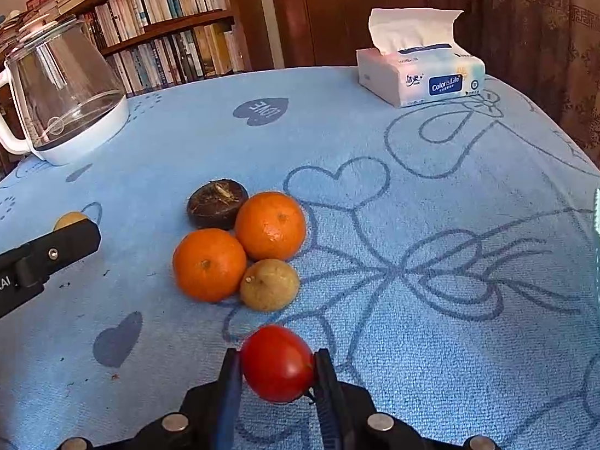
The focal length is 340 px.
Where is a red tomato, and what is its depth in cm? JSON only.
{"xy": [277, 363], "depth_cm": 10.8}
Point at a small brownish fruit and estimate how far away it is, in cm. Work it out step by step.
Position in the image: (270, 277)
Endpoints: (240, 285), (300, 285)
Span in the image = 300 - 240 = 60 px
Physical span ≈ 2.9 cm
Depth = focal length * physical span / span in the image = 340 * 2.9 / 60 = 16.4 cm
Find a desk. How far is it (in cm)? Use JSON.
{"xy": [415, 191], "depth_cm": 21.1}
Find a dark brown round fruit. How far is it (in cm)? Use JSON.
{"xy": [217, 203], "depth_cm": 20.7}
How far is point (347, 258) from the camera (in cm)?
18.3
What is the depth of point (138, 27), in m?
1.01
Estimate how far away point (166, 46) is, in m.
1.07
